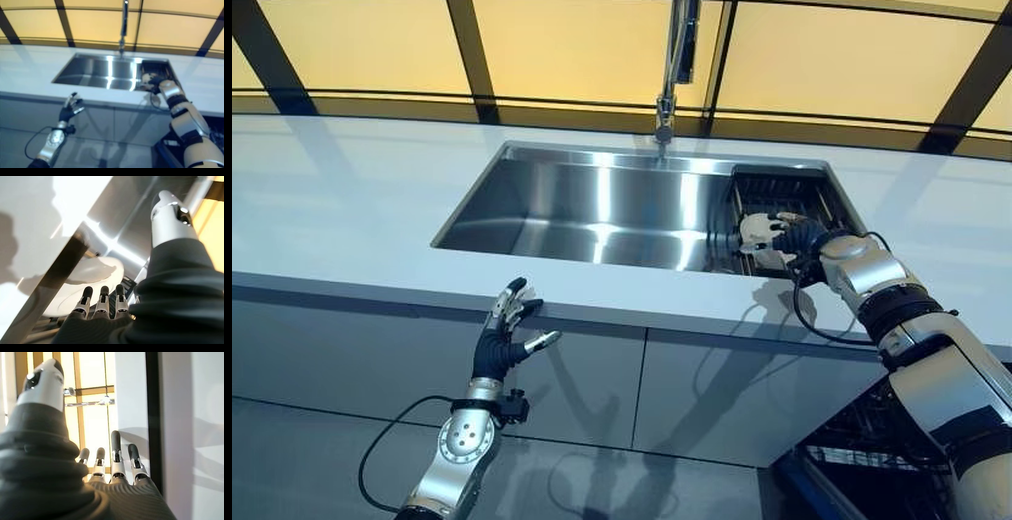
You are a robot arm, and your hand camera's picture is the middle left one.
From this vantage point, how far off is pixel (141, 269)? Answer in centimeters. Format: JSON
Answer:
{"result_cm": 41.1}
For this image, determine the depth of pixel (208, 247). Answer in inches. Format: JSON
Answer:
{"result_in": 19.4}
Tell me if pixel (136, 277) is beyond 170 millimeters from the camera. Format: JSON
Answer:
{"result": true}
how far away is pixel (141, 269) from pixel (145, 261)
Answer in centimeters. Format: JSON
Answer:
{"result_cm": 3.3}
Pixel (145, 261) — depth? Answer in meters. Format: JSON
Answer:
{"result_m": 0.417}
